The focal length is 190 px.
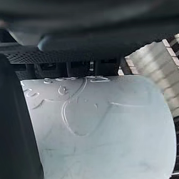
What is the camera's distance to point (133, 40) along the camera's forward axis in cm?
5.8

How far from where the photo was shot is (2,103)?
4.8 cm

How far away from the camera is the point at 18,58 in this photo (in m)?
0.08

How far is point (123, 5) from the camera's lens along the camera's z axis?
44mm

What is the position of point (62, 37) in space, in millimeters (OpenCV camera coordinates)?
(-7, -13, 49)

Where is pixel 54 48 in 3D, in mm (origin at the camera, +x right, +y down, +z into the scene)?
(-10, -12, 56)

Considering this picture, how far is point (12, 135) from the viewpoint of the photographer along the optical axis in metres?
0.05

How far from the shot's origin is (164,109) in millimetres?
102

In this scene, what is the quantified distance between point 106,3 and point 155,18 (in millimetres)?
13

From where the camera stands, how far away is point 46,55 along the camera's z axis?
78mm

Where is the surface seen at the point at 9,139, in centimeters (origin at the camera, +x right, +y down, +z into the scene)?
(-2.2, 1.4, 4.9)

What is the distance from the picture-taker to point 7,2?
0.131 feet

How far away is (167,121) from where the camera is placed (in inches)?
3.95
